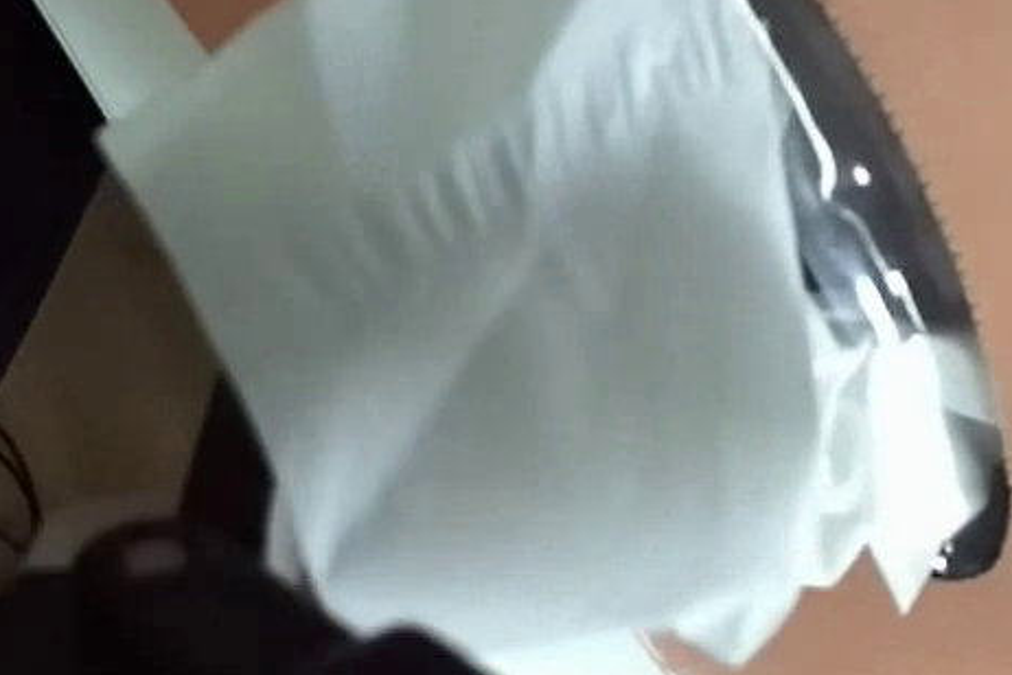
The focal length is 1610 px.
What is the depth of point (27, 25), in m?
0.492
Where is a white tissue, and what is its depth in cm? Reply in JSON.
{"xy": [458, 176], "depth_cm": 14.1}
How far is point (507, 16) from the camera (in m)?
0.146
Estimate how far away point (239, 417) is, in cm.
13.7
